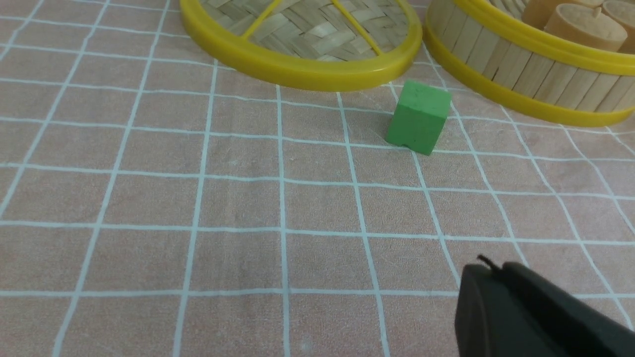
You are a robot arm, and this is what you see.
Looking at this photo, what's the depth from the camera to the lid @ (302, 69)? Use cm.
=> That's 33.8 centimeters.
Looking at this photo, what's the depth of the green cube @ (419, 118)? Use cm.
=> That's 30.3 centimeters.
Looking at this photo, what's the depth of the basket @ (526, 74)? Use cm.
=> That's 36.3 centimeters.
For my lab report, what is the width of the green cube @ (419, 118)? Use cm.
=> I'd estimate 3.4 centimeters.
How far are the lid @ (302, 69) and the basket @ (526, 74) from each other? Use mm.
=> It comes to 181 millimeters.
